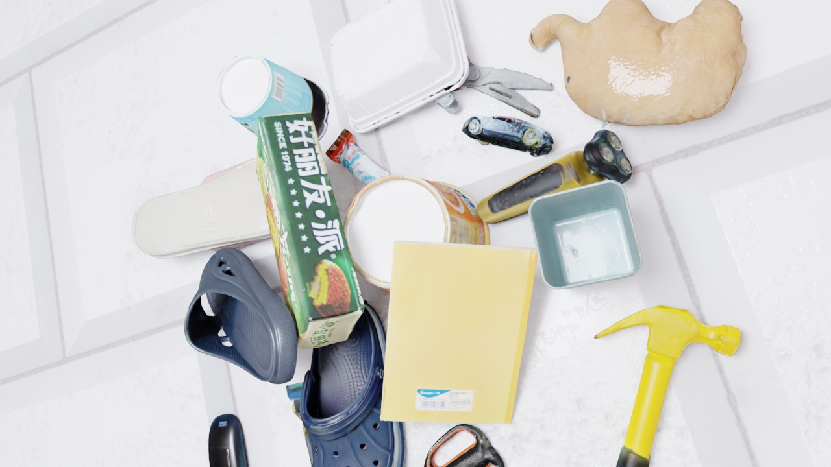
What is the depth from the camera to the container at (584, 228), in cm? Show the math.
Edge pixels: (536, 246), (634, 225)
Physical size parallel to the image plane ~ 10.0 cm
Size in pixels = sqrt((634 - 536)**2 + (246 - 225)**2) = 100 px
Focal length ~ 600 px
Depth = focal length * physical size / size in pixels = 600 * 10.0 / 100 = 60.0 cm
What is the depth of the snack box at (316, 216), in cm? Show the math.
Edge pixels: (273, 115), (336, 342)
Physical size parallel to the image plane ~ 26.0 cm
Size in pixels = sqrt((336 - 273)**2 + (342 - 115)**2) = 236 px
Depth = focal length * physical size / size in pixels = 600 * 26.0 / 236 = 66.1 cm
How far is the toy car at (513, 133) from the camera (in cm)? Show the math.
Edge pixels: (464, 123), (553, 144)
Physical size parallel to the image plane ~ 10.2 cm
Size in pixels = sqrt((553 - 464)**2 + (144 - 123)**2) = 91 px
Depth = focal length * physical size / size in pixels = 600 * 10.2 / 91 = 67.3 cm
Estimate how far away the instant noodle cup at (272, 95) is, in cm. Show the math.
Edge pixels: (218, 96), (327, 96)
Physical size parallel to the image plane ~ 13.7 cm
Size in pixels = 327 - 218 = 109 px
Depth = focal length * physical size / size in pixels = 600 * 13.7 / 109 = 75.4 cm
